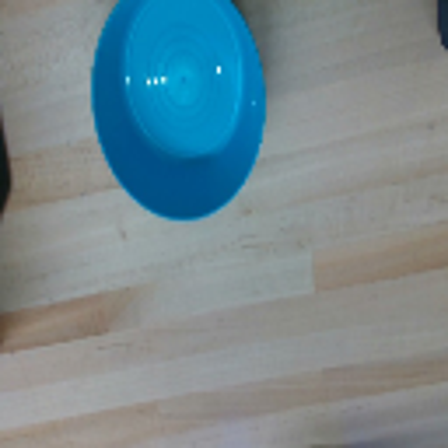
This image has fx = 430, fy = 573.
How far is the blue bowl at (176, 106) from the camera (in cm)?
34.2
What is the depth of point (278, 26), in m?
0.345
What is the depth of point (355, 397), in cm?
45.0
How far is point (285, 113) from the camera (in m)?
0.365
